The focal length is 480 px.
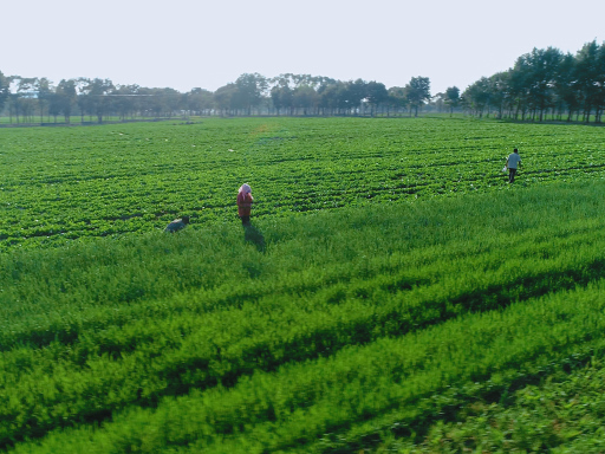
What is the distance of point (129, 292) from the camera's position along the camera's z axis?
9.06 m

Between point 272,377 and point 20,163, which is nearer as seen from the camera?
point 272,377

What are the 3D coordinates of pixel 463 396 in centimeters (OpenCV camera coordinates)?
(190, 199, 568)

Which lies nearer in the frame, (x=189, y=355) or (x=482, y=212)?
(x=189, y=355)

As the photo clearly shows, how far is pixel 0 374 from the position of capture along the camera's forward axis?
21.2ft

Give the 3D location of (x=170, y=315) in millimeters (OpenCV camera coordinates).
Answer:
(-2168, 1449, 8008)

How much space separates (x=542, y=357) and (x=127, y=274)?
767cm

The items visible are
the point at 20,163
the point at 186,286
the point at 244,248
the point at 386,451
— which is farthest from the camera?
the point at 20,163

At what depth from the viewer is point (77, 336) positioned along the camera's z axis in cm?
765

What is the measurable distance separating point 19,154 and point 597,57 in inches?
3173

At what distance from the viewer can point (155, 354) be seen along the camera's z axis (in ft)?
22.6

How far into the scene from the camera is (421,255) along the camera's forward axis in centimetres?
1034

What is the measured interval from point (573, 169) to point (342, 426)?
23.9 metres

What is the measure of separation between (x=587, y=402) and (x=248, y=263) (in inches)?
266

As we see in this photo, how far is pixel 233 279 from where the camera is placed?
9494 millimetres

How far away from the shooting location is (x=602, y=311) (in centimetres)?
747

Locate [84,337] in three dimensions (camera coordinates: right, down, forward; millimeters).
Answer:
(-3325, 1685, 7436)

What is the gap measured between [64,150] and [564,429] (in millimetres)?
44577

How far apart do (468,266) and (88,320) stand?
7.00 m

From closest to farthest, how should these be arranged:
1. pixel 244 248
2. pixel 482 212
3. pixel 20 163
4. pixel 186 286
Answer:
1. pixel 186 286
2. pixel 244 248
3. pixel 482 212
4. pixel 20 163

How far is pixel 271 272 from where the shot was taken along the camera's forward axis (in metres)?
9.83

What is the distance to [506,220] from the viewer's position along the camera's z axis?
43.5 ft

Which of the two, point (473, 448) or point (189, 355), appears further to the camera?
point (189, 355)
